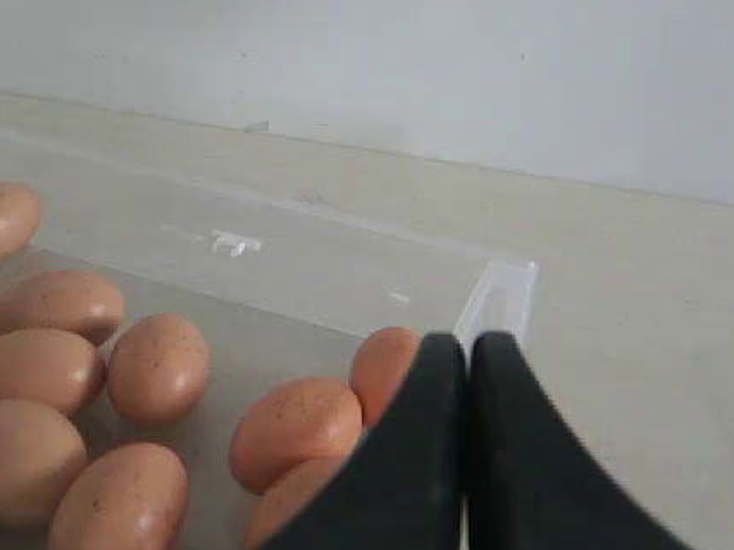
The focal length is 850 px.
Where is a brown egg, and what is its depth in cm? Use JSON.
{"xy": [118, 519], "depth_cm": 30.2}
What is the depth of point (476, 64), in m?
0.65
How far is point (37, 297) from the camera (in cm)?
40.5
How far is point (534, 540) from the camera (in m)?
0.07
